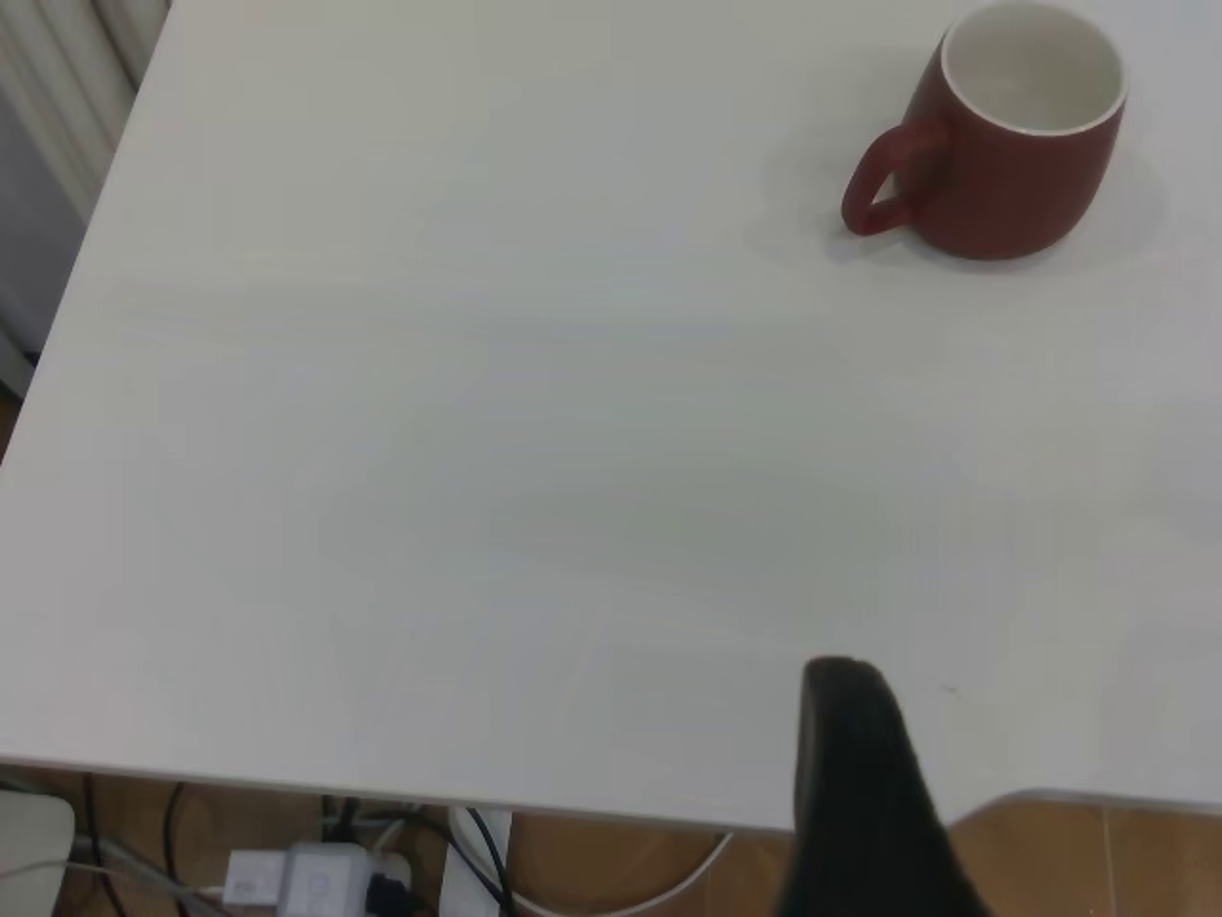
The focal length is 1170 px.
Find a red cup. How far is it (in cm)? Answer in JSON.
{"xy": [1012, 144], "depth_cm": 49.2}
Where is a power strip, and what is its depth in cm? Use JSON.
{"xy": [316, 883], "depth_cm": 125.4}
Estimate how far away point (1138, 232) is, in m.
0.568
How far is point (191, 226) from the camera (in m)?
0.577
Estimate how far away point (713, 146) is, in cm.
59.7
